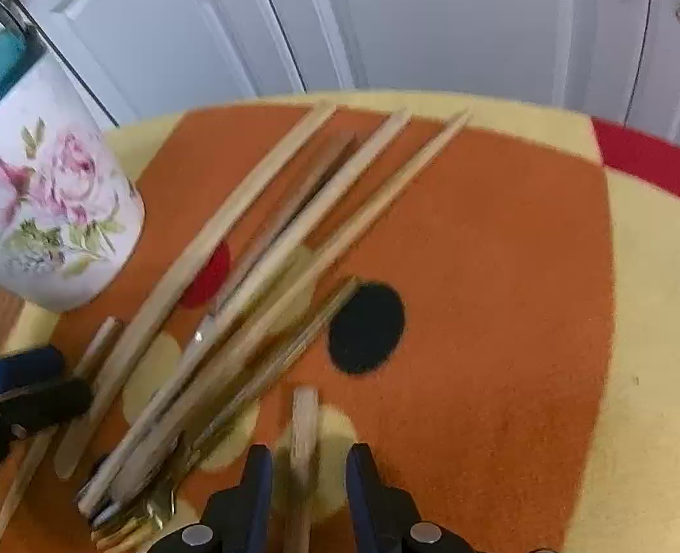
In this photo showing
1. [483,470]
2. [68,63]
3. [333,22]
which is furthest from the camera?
[68,63]

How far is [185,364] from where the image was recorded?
0.452ft

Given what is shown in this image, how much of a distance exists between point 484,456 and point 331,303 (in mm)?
77

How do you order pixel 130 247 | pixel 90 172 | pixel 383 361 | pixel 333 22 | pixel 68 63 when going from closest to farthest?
1. pixel 383 361
2. pixel 90 172
3. pixel 130 247
4. pixel 333 22
5. pixel 68 63

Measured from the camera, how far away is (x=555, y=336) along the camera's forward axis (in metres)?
0.127

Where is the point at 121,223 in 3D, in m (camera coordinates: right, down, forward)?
(-0.111, -0.032, 0.184)

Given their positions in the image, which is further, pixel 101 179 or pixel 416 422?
pixel 101 179

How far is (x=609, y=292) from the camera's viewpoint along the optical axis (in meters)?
0.130

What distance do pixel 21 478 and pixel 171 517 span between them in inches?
4.08

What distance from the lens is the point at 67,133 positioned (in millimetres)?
138

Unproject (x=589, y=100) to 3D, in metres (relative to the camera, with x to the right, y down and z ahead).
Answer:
(0.312, -0.237, 0.396)

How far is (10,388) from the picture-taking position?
137mm

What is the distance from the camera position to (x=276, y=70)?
53.7cm

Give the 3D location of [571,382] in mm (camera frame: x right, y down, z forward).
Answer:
(80, 32, 117)

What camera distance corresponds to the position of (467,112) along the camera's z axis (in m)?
0.194

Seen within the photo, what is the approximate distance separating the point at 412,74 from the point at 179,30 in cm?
34.4

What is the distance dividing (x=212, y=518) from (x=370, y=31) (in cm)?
52.3

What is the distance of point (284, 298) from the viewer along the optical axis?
148 millimetres

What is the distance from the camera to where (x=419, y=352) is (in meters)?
0.134

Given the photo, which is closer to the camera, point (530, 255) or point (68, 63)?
point (530, 255)

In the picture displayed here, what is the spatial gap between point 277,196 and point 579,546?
0.625 feet

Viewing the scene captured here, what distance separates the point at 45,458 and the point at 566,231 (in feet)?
0.858

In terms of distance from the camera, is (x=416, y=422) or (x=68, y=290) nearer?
(x=416, y=422)
